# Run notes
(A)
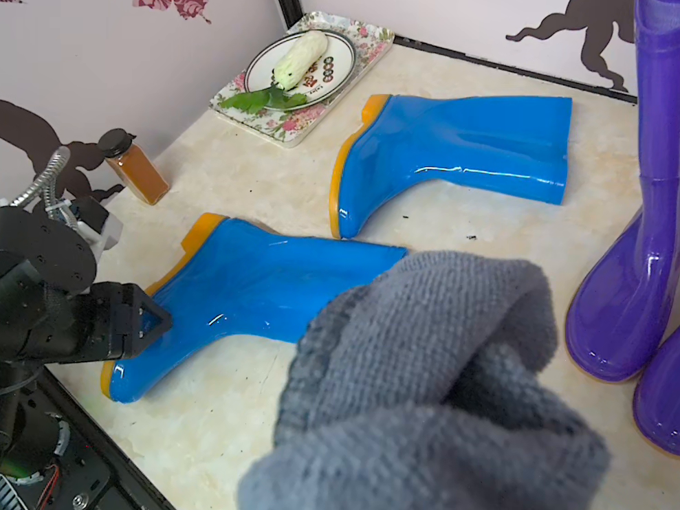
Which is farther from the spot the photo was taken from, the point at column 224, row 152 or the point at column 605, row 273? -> The point at column 224, row 152.
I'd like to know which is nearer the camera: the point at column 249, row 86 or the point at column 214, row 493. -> The point at column 214, row 493.
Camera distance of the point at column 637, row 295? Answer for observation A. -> 404 millimeters.
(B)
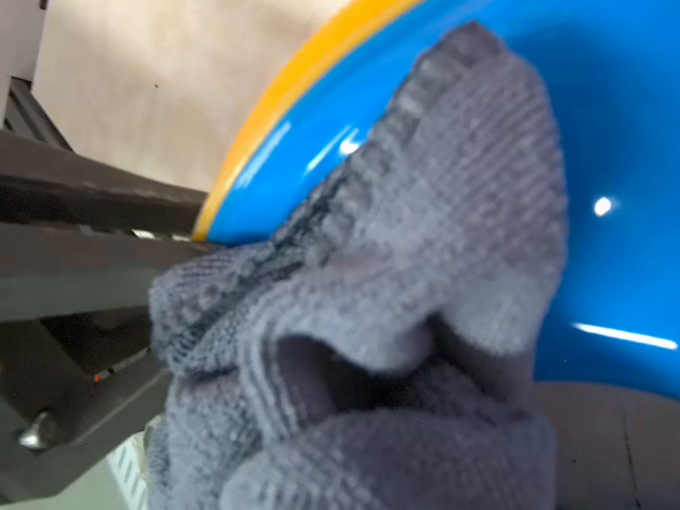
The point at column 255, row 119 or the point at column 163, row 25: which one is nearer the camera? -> The point at column 255, row 119.
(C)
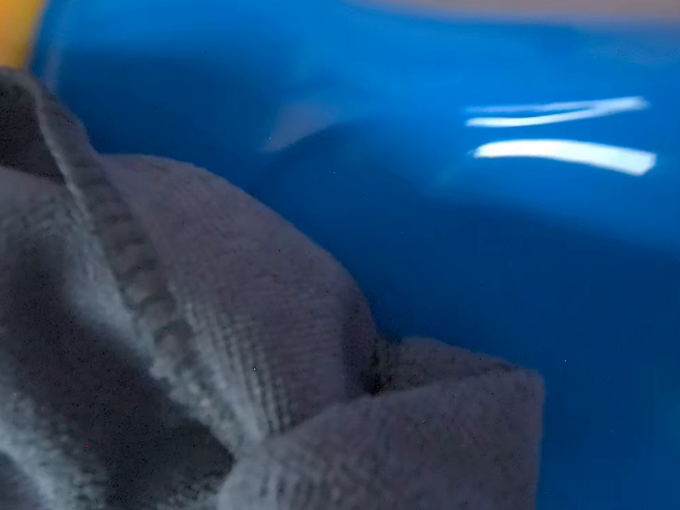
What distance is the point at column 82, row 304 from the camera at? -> 75 millimeters.
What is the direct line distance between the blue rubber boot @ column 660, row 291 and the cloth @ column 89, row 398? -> 93 millimeters.
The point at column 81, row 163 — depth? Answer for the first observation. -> 782 millimeters.
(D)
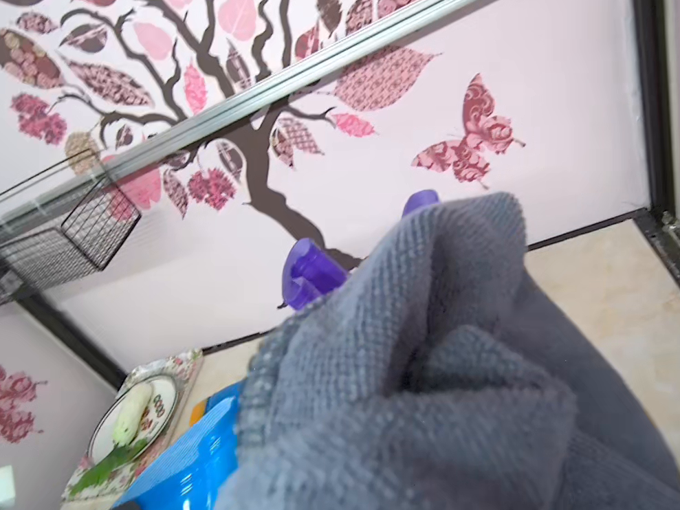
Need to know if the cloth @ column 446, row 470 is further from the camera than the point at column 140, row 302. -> Nope.
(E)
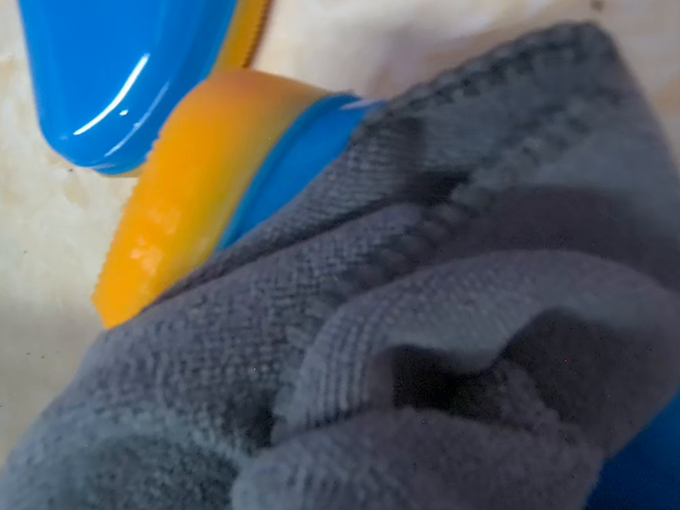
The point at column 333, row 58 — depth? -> 157 millimeters.
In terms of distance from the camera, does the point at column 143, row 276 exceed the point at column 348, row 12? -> Nope.
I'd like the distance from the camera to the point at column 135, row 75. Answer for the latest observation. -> 162 millimeters.
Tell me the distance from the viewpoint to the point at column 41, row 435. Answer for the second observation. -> 107 millimeters.
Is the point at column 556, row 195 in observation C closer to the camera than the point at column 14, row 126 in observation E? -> Yep.
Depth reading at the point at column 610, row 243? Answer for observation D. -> 728 millimeters.
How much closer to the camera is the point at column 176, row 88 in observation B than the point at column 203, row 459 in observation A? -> 205 millimeters.
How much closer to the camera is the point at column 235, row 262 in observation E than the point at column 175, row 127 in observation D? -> 713 millimeters.
